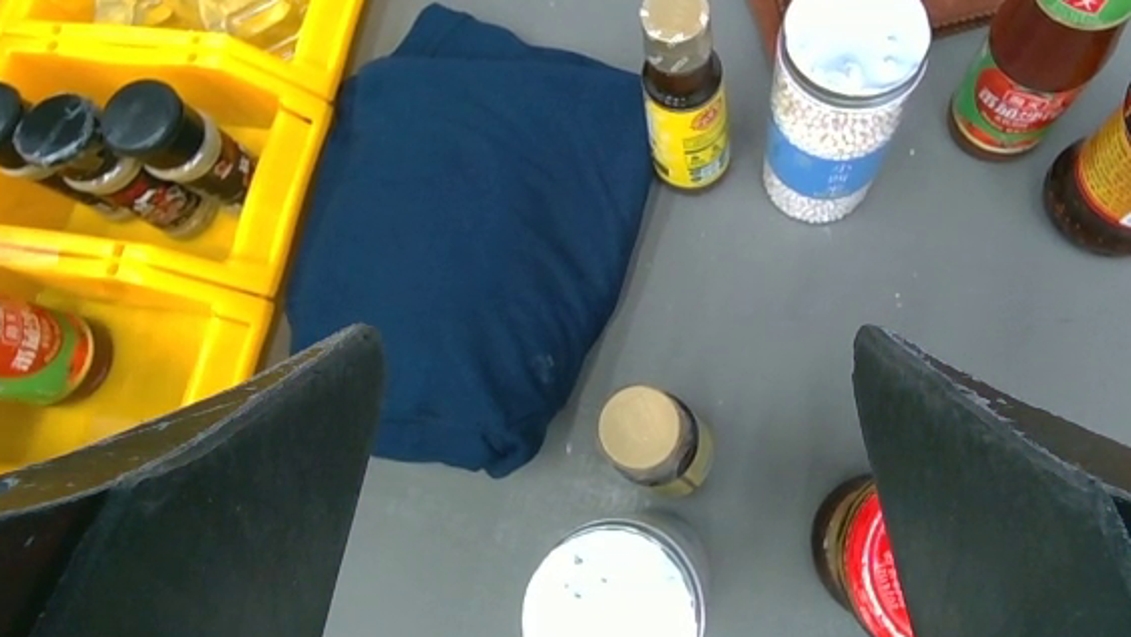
So how far away from us is the yellow-capped bottle near [1059, 27] in this picture? I need it in inches. Tell me briefly.
About 12.8 in from the camera.
Jaw opening for the dark bottle near [151, 127]? I need it in inches. Tell me briefly.
Something like 1.6 in.
Camera-wise, the white-lidded jar near [852, 33] or the dark bottle near [151, 127], which is closer? Tell me briefly.
The white-lidded jar is closer.
how far away is the dark bottle near [151, 127] from the yellow-capped bottle near [1059, 27]
I need it in inches. Tell me briefly.
It's about 16.3 in.
